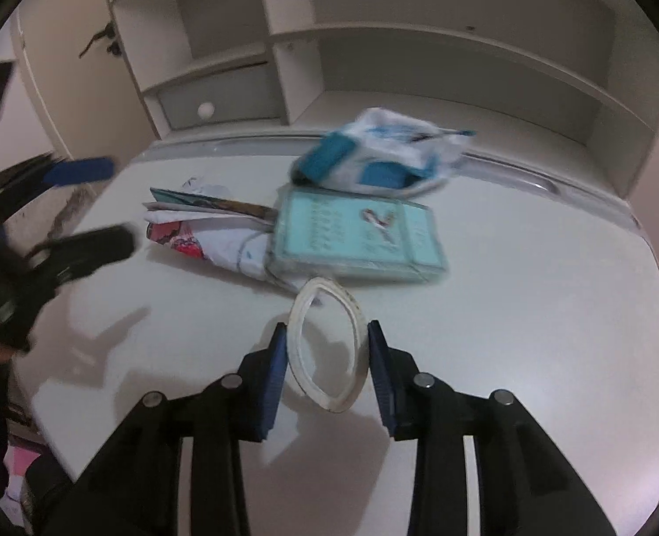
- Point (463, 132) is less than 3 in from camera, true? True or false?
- false
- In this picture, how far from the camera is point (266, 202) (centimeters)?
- 21.6 cm.
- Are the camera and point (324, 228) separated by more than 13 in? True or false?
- false
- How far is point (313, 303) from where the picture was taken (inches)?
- Looks like 6.2 in.
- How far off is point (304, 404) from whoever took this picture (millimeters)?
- Its depth is about 127 mm.
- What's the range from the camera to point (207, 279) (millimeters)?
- 179 mm, roughly.
